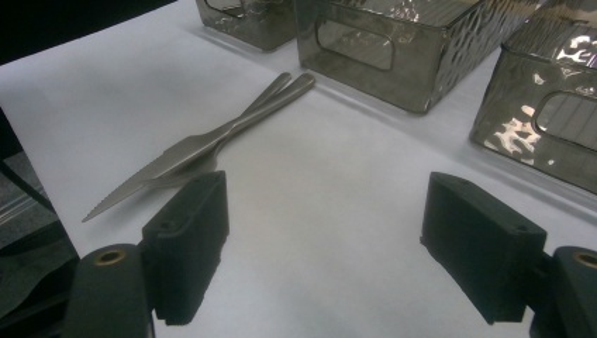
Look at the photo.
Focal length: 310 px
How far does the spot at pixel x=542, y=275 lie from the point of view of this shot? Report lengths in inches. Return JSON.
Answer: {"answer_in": 2.6}
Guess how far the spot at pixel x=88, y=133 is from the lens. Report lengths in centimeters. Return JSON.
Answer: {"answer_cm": 29.5}
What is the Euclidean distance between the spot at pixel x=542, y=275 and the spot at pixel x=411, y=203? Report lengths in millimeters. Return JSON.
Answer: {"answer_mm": 143}
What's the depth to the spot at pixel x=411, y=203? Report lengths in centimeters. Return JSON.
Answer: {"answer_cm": 20.7}
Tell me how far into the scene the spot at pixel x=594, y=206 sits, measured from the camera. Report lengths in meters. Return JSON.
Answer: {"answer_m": 0.193}
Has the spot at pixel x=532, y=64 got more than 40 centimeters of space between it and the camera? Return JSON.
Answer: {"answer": false}
